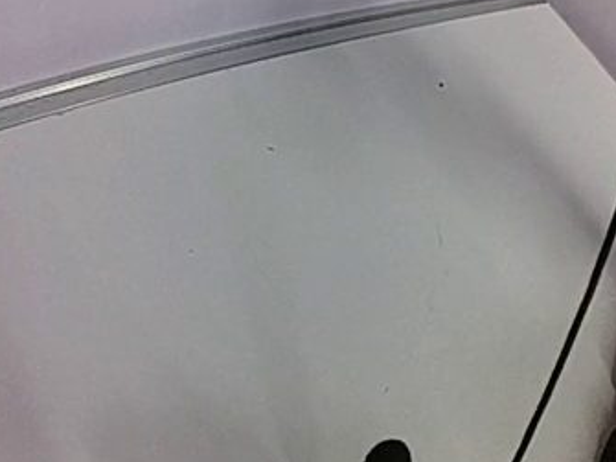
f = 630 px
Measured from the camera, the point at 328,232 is 20.4 inches away.
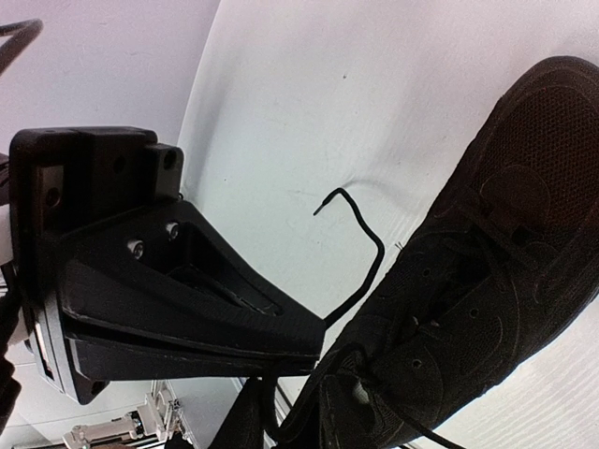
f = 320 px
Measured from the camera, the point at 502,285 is 4.1 inches away.
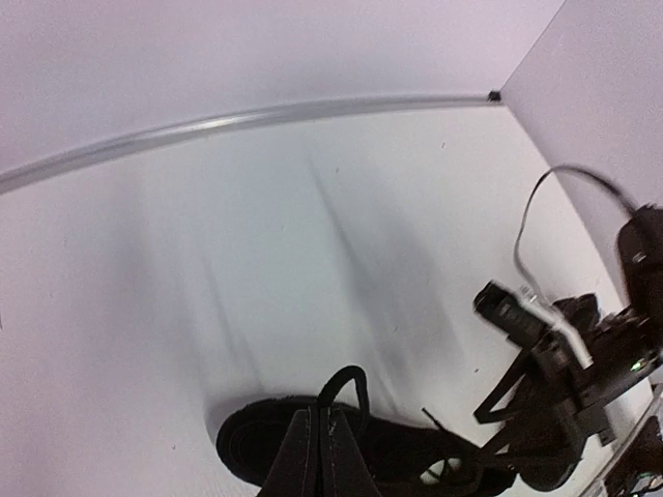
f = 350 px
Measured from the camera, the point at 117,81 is 14.6 inches away.
